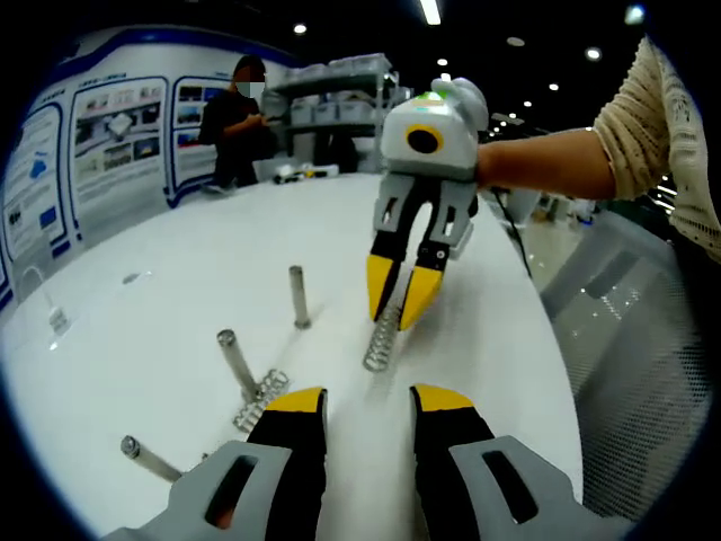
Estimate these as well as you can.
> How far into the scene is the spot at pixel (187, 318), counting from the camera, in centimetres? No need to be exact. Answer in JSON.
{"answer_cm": 20}
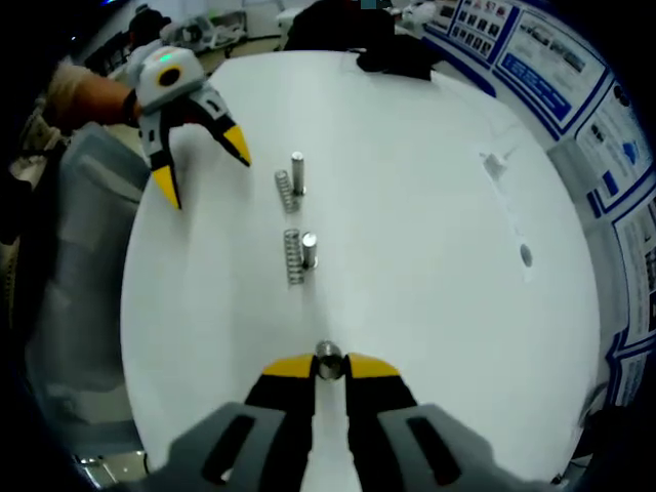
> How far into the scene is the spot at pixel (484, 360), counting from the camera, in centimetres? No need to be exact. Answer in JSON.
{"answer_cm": 19}
